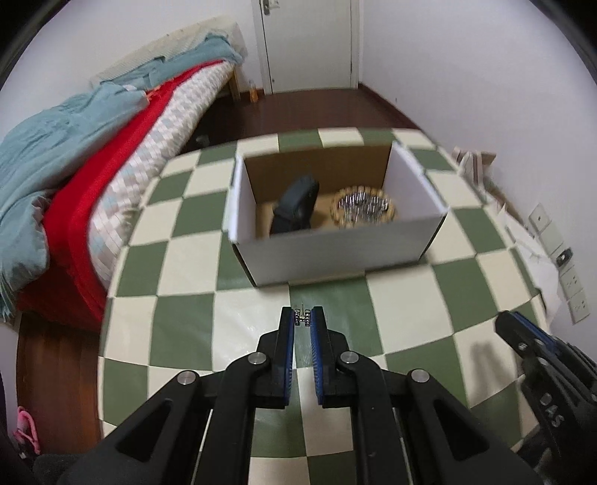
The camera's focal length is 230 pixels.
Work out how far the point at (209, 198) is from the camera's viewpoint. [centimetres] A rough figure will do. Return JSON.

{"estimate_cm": 29}

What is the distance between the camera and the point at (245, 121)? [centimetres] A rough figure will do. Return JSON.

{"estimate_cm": 139}

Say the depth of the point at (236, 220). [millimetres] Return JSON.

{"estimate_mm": 165}

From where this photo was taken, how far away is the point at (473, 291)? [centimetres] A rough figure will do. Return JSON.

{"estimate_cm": 19}

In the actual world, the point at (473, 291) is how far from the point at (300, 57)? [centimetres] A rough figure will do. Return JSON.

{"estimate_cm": 219}

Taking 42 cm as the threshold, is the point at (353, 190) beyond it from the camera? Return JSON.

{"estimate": false}

